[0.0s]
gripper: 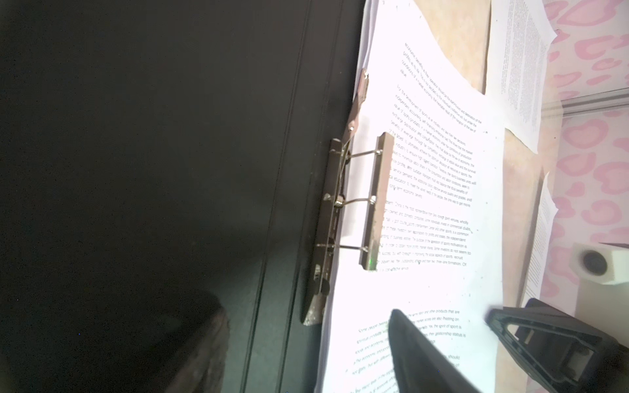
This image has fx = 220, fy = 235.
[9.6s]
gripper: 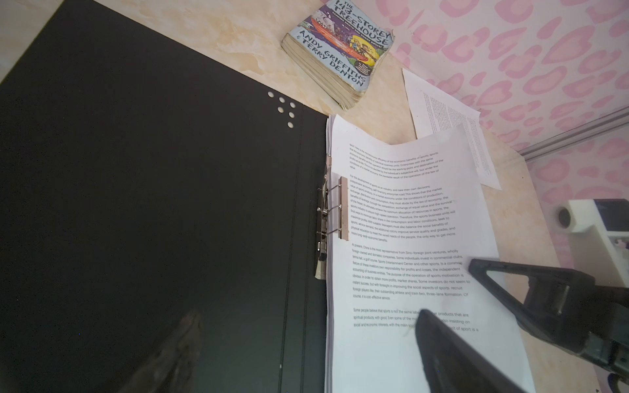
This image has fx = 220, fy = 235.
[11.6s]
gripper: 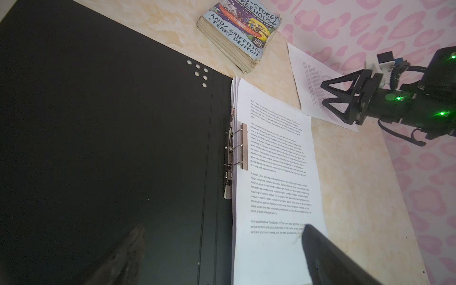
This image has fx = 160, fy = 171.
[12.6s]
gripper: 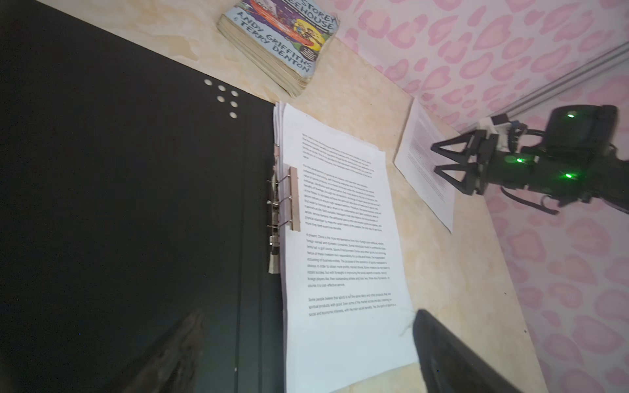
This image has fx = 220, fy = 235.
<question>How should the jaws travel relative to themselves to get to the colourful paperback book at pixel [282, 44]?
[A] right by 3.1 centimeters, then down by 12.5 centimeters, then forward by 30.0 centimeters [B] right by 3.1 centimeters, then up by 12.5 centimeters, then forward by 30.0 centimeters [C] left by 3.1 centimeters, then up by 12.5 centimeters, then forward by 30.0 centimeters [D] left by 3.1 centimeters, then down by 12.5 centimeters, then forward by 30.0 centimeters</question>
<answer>[C] left by 3.1 centimeters, then up by 12.5 centimeters, then forward by 30.0 centimeters</answer>
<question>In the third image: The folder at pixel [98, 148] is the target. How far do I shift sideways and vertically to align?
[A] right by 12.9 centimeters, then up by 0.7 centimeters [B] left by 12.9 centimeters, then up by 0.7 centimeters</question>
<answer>[B] left by 12.9 centimeters, then up by 0.7 centimeters</answer>
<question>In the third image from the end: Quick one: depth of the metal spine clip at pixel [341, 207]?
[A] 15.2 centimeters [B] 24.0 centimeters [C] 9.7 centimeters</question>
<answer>[B] 24.0 centimeters</answer>
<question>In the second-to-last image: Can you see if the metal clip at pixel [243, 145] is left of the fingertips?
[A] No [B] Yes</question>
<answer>[A] No</answer>
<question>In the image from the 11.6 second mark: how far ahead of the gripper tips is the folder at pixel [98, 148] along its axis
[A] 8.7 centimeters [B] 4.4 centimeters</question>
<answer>[A] 8.7 centimeters</answer>
